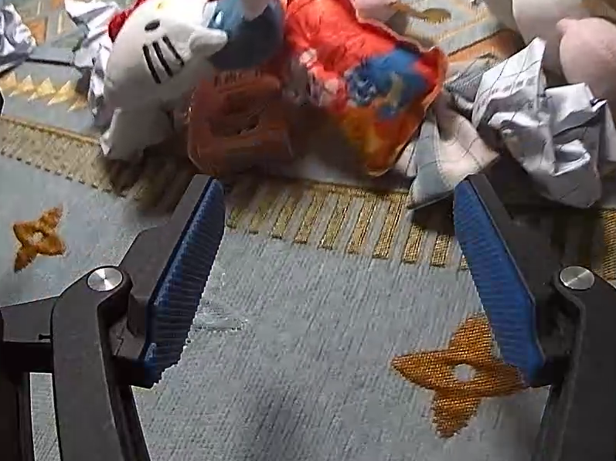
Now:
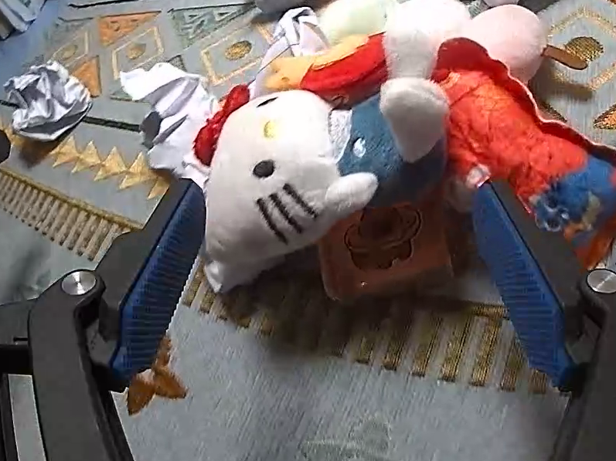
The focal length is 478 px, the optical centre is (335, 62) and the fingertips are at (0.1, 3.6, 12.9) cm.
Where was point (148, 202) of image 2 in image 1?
[69, 113]
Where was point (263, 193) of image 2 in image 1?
[148, 41]
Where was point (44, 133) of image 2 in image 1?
out of view
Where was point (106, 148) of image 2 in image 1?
[41, 78]
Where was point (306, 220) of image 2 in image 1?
[175, 64]
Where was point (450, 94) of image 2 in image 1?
[297, 4]
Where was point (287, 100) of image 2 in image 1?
out of view
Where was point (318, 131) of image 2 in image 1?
[196, 12]
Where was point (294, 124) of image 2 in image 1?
[179, 4]
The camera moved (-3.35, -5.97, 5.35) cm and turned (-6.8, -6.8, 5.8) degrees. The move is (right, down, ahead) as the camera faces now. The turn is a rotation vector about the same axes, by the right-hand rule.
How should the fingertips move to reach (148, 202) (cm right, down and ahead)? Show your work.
Same point in image 1: (69, 113)
Lens distortion: significant, but it mostly cancels in the depth
Without the rotation = (69, 113) rotated by (6.8, 6.8, -5.8) degrees = (144, 77)
Shift in y = 77 - 202 = -125 px
Pixels from centre = 77 - 62 = 15 px
Depth = (focal length * move down - pixels from centre * move ahead) / shift = (478 * (-5.97) - 15 * 5.35) / (-125) = (-2853.66 - 80.25) / (-125) = -2933.91 / (-125) = 23.5 cm
Right of the camera: about -10.1 cm
Down from the camera: about 7.5 cm
Offset = (right, down, depth) - fingertips = (-10.1, 7.5, 23.5) - (0.1, 3.6, 12.9) = (-10.2, 3.9, 10.6) cm
Between the fingers? no
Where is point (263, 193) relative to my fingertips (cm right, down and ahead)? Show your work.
Same point in image 1: (148, 41)
Lens distortion: small
Without the rotation = (148, 41) rotated by (6.8, 6.8, -5.8) degrees = (205, 1)
Shift in y = 1 - 193 = -192 px
Pixels from centre = 1 - 62 = -61 px
Depth = (focal length * move down - pixels from centre * move ahead) / shift = (478 * (-5.97) - (-61) * 5.35) / (-192) = (-2853.66 - (-326.35)) / (-192) = -2527.31 / (-192) = 13.2 cm
Right of the camera = (x - centre x) * depth / focal length = (263 - 335) * 13.2 / 478 = -2.0 cm
Down from the camera = (y - centre y) * depth / focal length = (193 - 62) * 13.2 / 478 = 3.6 cm
Offset = (right, down, depth) - fingertips = (-2.0, 3.6, 13.2) - (0.1, 3.6, 12.9) = (-2.1, 0.0, 0.3) cm
Between the fingers? maybe
